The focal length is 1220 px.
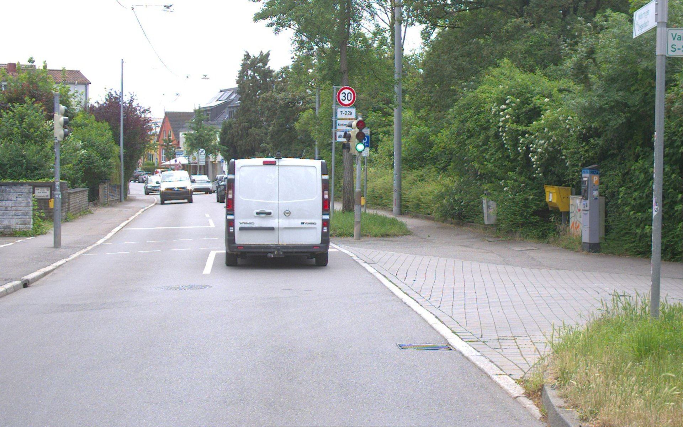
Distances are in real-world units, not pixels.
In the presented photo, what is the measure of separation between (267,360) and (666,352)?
12.1 feet

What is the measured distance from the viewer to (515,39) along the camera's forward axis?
35628mm

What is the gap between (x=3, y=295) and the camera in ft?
55.4

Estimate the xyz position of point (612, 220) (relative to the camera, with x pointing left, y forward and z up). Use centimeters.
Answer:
(-603, 2696, -24)

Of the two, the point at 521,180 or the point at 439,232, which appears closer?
the point at 521,180

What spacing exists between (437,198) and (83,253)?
18.1 metres

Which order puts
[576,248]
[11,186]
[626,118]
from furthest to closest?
[11,186] > [576,248] > [626,118]

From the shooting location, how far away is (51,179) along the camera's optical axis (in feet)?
131

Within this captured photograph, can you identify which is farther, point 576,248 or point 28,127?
point 28,127

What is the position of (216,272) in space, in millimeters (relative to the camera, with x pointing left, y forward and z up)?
(2093, 20707, -1070)

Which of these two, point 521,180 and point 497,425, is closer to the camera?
point 497,425

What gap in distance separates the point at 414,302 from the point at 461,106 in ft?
65.9

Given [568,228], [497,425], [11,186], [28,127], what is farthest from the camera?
[28,127]

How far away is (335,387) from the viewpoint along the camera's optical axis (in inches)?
371

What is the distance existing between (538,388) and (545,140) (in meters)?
20.8

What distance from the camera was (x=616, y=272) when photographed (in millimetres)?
22955

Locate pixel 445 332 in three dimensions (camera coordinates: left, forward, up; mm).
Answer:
(-1117, 12796, -1280)

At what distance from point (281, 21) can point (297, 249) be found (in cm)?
1801

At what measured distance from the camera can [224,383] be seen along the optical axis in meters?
9.57

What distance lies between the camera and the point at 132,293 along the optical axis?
1751cm

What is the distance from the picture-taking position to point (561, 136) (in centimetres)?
2843

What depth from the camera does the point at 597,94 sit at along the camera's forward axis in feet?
83.4

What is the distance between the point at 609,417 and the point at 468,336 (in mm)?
5360
